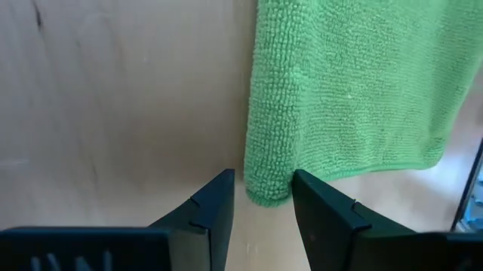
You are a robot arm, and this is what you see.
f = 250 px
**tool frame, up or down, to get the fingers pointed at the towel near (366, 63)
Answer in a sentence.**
Move up.

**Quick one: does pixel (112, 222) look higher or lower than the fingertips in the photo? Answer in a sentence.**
In the photo, pixel (112, 222) appears lower than the fingertips.

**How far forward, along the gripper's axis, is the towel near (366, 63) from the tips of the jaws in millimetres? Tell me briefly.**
Around 44 mm to go.

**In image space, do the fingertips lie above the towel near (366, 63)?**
No.

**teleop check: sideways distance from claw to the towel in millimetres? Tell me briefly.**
58 mm right, more or less.

